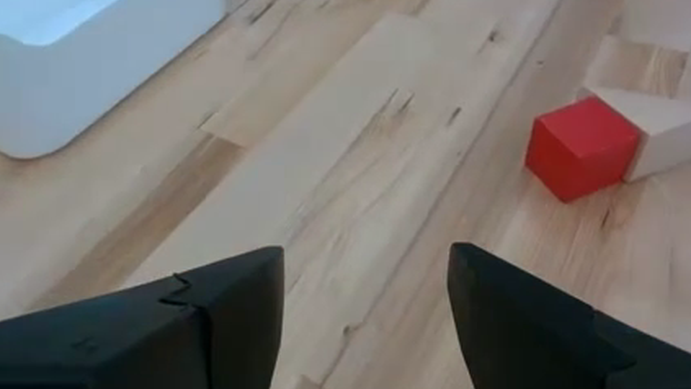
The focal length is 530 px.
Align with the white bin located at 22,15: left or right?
left
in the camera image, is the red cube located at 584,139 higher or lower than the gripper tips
higher
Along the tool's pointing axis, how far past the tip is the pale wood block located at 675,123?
118 mm
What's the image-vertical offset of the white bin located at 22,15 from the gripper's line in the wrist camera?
up by 36 mm
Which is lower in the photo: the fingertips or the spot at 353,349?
the spot at 353,349
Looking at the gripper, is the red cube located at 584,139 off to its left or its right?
right
